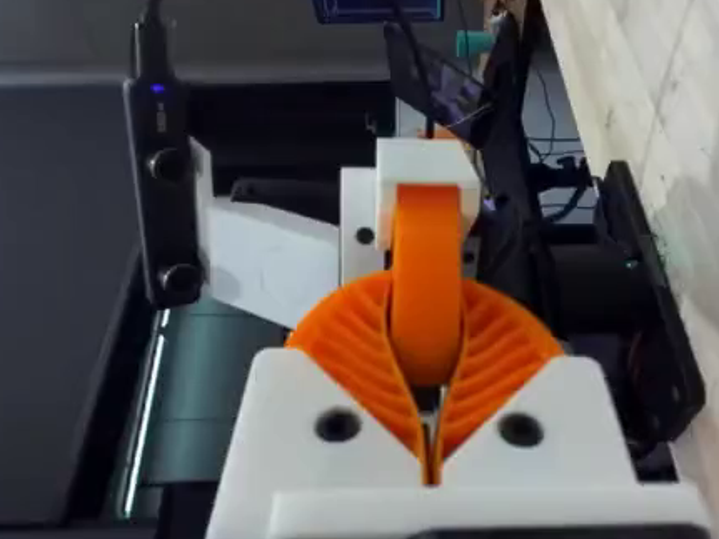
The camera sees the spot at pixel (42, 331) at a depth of 206.6 centimeters.
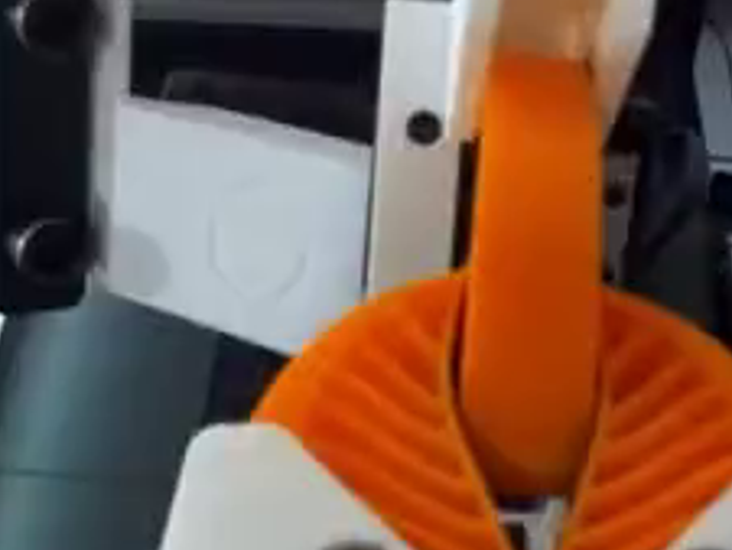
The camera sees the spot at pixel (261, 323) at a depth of 31.0 centimeters.
